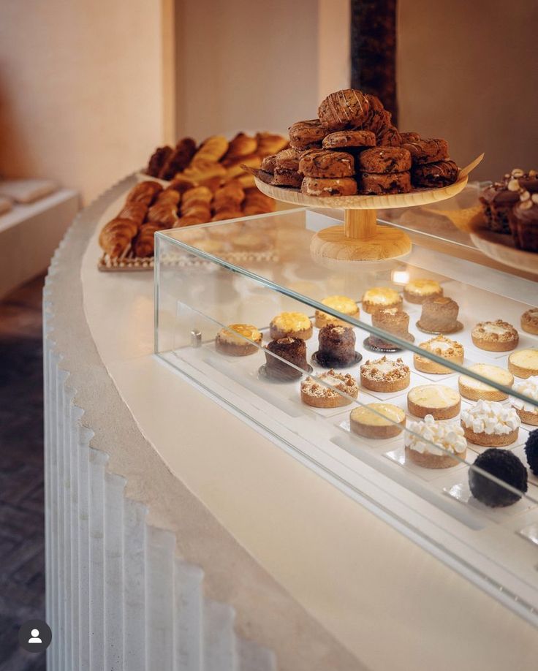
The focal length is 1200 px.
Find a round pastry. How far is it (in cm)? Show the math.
Location: (435, 444)
Endpoints: (405, 439), (466, 448)
Apparent size = sqrt((466 - 405)^2 + (448 - 439)^2) = 62 px
Physical size ≈ 8.0 cm
Depth = focal length * physical size / apparent size = 1200 * 8.0 / 62 = 154.8 cm
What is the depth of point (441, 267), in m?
1.789
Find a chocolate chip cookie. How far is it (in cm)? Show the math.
Location: (384, 160)
Endpoints: (359, 161), (410, 159)
Apparent size = sqrt((410 - 359)^2 + (161 - 159)^2) = 51 px
Physical size ≈ 7.3 cm
Depth = focal length * physical size / apparent size = 1200 * 7.3 / 51 = 171.8 cm
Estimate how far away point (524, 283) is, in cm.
170.8
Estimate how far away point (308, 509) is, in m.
1.550
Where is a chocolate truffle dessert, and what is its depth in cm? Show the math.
Location: (501, 471)
Endpoints: (489, 506), (506, 449)
Apparent size = sqrt((506 - 489)^2 + (506 - 449)^2) = 59 px
Physical size ≈ 7.3 cm
Depth = focal length * physical size / apparent size = 1200 * 7.3 / 59 = 148.5 cm
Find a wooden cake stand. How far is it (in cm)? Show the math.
Location: (364, 219)
Endpoints: (261, 191), (463, 188)
Apparent size = sqrt((463 - 261)^2 + (191 - 188)^2) = 202 px
Physical size ≈ 30.3 cm
Depth = focal length * physical size / apparent size = 1200 * 30.3 / 202 = 180.0 cm
